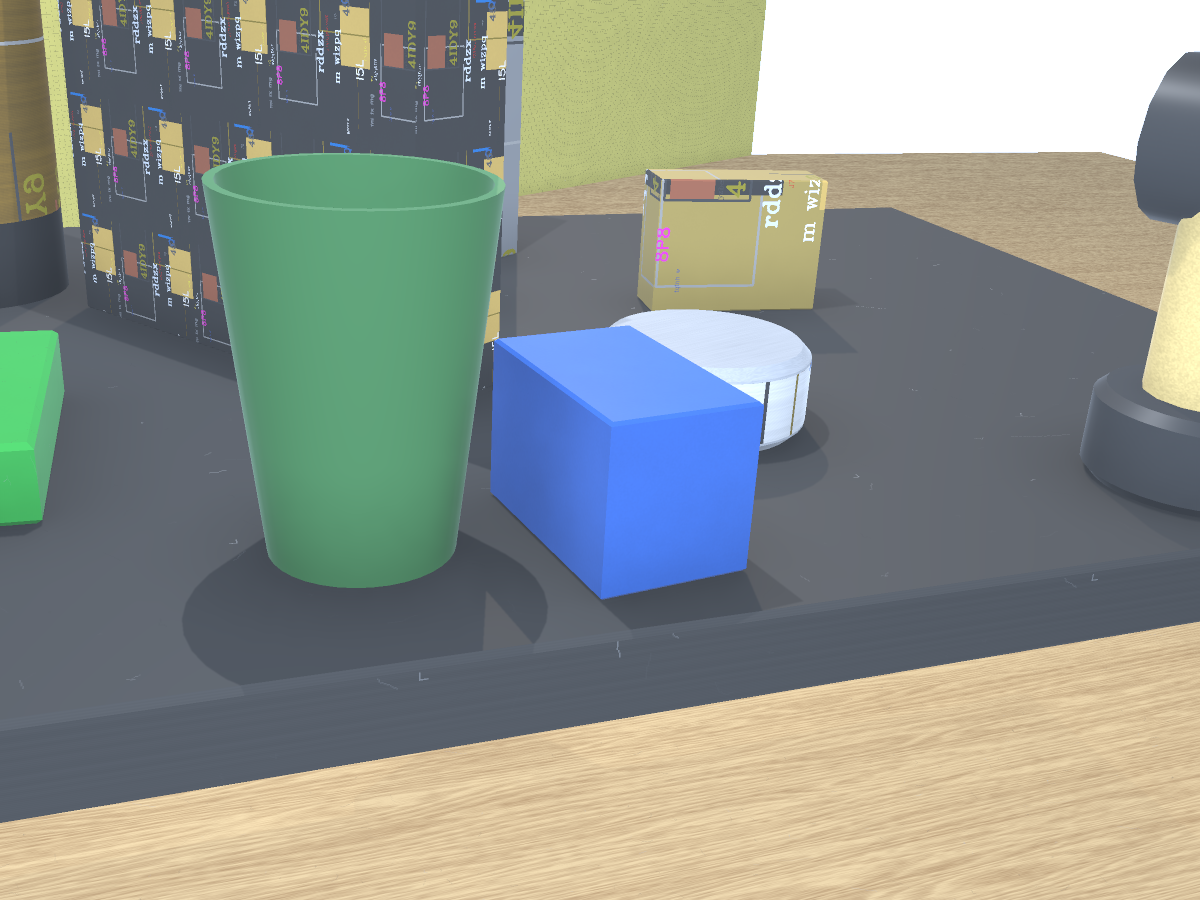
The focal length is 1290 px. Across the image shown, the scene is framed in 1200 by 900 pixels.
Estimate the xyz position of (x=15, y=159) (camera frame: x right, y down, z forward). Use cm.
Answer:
(-27.1, -13.5, 59.8)

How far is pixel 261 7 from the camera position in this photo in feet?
1.63

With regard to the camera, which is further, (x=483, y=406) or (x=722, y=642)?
(x=483, y=406)

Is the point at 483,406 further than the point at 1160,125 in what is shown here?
Yes

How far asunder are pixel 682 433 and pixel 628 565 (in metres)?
0.04

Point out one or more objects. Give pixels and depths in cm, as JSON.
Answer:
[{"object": "box", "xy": [730, 239], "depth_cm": 66.2}]

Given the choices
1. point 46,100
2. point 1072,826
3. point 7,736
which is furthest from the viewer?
point 1072,826

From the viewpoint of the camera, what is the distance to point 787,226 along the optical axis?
26.27 inches

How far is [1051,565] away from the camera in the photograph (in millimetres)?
421

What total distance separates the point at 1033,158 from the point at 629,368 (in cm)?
610.0

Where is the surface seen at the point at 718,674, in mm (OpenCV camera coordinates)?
(35, 67, 383)

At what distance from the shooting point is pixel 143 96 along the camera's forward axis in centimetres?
55.4

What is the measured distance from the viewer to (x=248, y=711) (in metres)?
0.33

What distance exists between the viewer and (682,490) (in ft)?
1.25

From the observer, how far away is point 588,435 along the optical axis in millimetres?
374

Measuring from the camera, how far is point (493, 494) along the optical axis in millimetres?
445

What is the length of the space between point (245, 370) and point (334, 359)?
0.03 metres

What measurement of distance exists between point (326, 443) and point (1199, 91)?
31.4 centimetres
